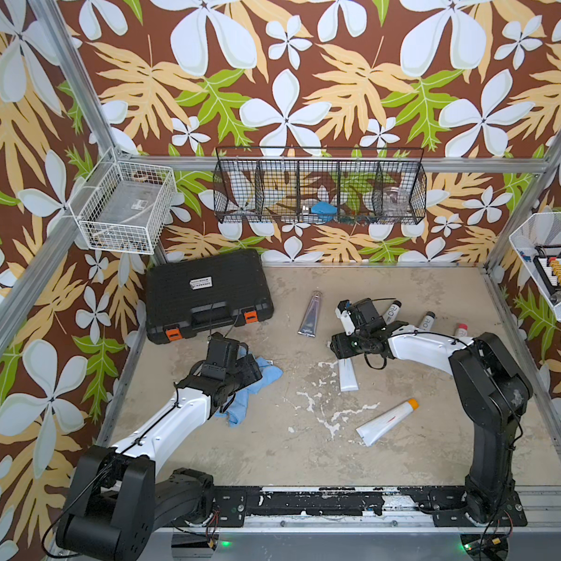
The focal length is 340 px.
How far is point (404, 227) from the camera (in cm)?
115.8
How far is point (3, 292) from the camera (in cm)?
60.5
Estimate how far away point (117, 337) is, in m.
0.99
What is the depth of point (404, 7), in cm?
69.8
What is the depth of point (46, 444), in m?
0.70
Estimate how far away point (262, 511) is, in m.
0.76
